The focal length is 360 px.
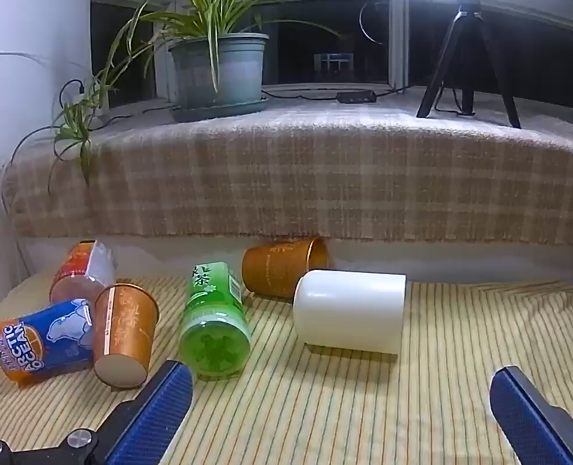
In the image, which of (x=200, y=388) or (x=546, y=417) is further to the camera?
(x=200, y=388)

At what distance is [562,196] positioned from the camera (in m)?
0.340

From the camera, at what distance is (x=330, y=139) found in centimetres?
37.0

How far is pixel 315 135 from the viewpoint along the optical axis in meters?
0.371

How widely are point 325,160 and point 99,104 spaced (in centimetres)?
31.0

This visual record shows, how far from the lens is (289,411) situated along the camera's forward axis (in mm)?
276

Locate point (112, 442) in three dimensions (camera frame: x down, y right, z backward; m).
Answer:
(0.047, -0.042, -0.066)

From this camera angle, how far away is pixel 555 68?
2.717 ft

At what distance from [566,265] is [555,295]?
0.178 ft

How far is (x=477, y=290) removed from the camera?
0.400 metres

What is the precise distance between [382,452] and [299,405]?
8.3 centimetres

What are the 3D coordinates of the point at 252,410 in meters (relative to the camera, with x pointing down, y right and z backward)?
(0.150, -0.032, -0.279)

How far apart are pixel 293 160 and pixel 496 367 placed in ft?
0.987

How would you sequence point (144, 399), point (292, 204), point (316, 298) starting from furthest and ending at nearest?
point (292, 204)
point (316, 298)
point (144, 399)

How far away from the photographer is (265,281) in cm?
40.3

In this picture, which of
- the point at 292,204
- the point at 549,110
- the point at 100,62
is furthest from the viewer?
the point at 549,110

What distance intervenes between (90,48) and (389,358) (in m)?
0.864

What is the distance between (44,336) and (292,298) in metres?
0.288

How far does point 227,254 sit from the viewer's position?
18.08 inches

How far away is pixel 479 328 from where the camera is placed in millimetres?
341

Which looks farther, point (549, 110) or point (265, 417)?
point (549, 110)

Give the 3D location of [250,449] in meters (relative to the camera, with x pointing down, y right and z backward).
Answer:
(0.168, -0.033, -0.244)
